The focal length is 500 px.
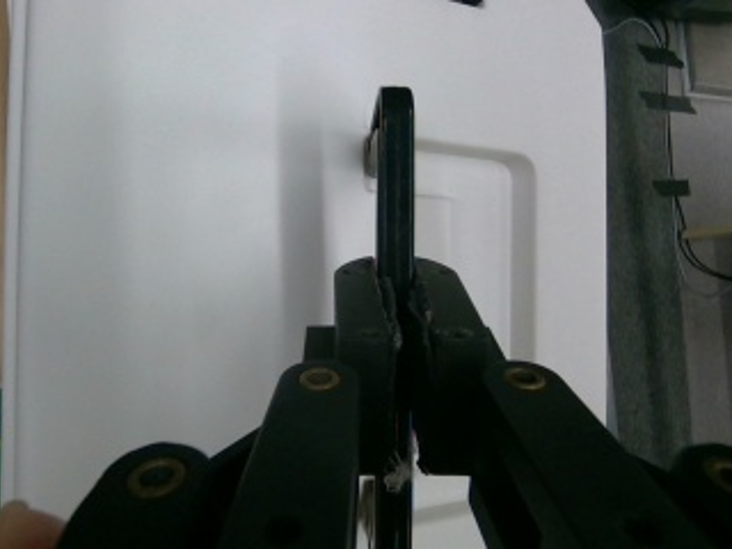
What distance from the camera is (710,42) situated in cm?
150.4

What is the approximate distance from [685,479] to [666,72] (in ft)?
5.565

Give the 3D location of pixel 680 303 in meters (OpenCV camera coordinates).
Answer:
(0.865, 0.079, 1.388)

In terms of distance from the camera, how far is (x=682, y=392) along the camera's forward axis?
137.4cm

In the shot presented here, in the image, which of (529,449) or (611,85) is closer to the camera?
(529,449)

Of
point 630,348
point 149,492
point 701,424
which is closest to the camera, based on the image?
point 149,492

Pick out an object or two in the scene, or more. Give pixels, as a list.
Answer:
- lid [211,207]

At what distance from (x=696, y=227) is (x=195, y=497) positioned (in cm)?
164.9

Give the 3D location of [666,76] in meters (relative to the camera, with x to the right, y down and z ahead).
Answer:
(0.849, -0.560, 1.420)

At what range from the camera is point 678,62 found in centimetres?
144.3

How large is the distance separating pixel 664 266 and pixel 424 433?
1522mm

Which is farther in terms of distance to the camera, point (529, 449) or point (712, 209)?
point (712, 209)

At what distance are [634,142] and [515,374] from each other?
151.0 centimetres

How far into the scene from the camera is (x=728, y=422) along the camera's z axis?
1437 mm

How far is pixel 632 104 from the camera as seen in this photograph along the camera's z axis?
4.467 feet

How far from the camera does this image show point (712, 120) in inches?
58.68

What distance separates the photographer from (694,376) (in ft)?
4.570

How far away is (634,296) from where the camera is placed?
4.337ft
